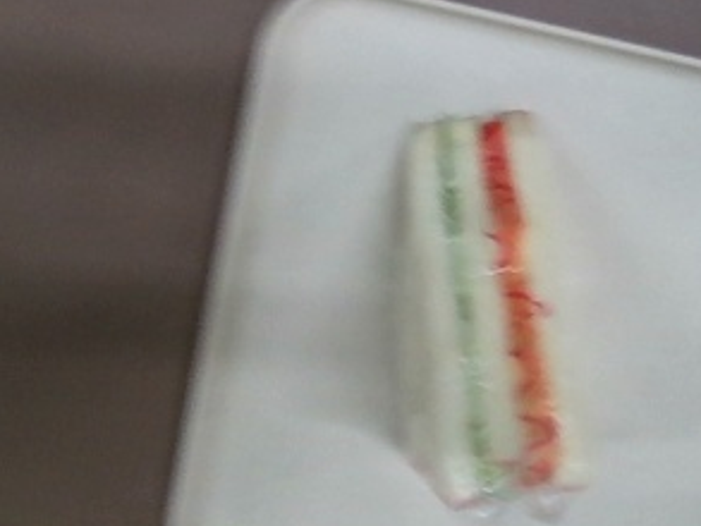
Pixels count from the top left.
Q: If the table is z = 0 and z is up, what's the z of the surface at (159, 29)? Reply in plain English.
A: Its height is 0.0 in.
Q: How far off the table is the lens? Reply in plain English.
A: It's 14.3 in up.
